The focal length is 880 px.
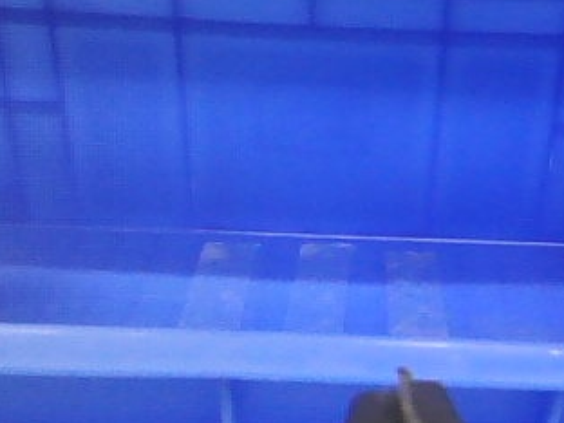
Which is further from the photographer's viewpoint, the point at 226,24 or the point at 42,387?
the point at 226,24

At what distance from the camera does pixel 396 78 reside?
0.421 meters

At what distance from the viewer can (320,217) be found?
45.8 centimetres

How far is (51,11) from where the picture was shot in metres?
0.423

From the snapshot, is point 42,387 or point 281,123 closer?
point 42,387

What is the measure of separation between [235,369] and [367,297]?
0.849ft

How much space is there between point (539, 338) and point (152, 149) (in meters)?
0.209

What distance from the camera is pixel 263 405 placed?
17.5 centimetres

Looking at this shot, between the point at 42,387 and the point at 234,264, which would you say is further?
the point at 234,264

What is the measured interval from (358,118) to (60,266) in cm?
16.2

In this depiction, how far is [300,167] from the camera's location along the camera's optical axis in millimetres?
447

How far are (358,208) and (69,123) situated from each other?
0.147m

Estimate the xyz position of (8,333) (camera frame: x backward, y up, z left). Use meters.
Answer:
(-0.176, -0.023, 0.051)

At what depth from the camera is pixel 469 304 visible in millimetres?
413

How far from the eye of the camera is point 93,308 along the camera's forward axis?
0.420m

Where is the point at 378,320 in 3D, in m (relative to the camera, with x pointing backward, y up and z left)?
(-0.404, -0.050, -0.044)

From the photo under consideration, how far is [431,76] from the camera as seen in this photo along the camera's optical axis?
1.375 feet
